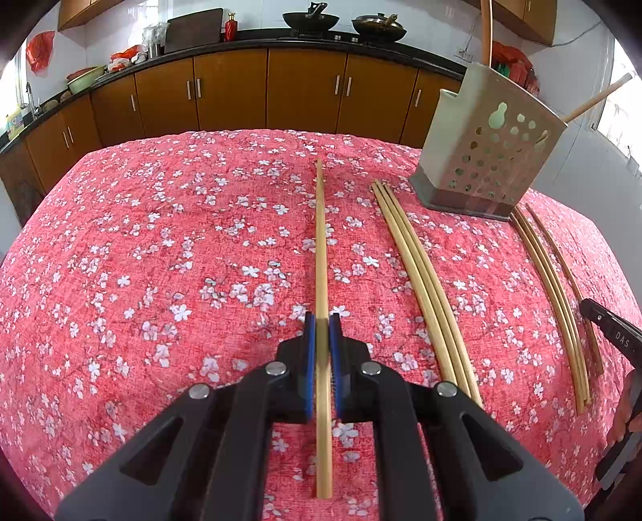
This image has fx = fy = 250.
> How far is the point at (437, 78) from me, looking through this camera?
36.4 in
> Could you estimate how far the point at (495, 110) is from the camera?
4.9 in
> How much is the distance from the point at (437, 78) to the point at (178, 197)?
54.9 in
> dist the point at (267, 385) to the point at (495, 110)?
8.8 in
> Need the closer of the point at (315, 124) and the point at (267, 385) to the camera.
The point at (267, 385)
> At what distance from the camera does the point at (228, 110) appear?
41.0 in
